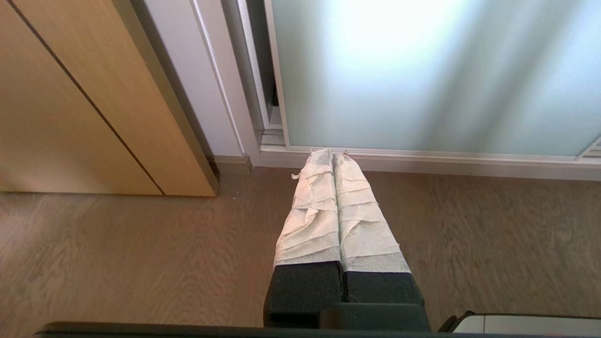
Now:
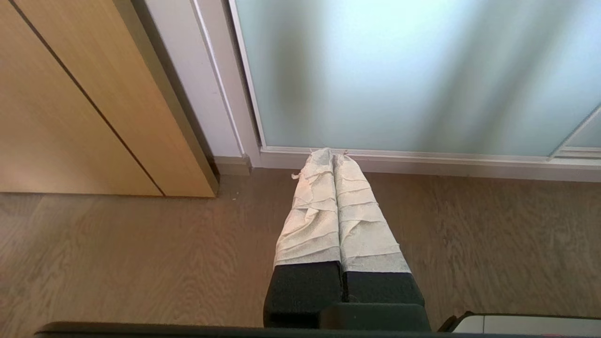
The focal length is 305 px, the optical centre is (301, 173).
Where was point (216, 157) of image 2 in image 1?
[216, 157]
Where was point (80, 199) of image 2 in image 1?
[80, 198]
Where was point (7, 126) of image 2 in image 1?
[6, 126]
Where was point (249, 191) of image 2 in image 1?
[249, 190]
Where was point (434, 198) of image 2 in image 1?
[435, 197]
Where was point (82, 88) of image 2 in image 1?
[81, 87]
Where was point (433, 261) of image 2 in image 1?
[433, 260]
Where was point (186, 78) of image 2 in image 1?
[185, 77]
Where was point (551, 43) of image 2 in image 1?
[553, 41]
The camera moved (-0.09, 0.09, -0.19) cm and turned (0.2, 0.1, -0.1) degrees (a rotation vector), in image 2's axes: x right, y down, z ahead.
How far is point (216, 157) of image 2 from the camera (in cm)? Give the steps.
In image 1: (216, 157)
Lens distortion: small
With the camera's turn undone = (216, 157) rotated by (-0.2, -0.1, 0.1) degrees = (215, 158)
Parallax in x = 215 - 216 = -1 px, too small to triangulate
Depth by eye ≈ 91.0 cm
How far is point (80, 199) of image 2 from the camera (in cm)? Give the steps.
In image 1: (80, 198)
Lens distortion: small
With the camera's turn undone = (80, 198) rotated by (-0.2, -0.1, 0.1) degrees = (79, 199)
Parallax in x = 79 - 80 = -1 px, too small to triangulate
Depth by eye ≈ 93.5 cm
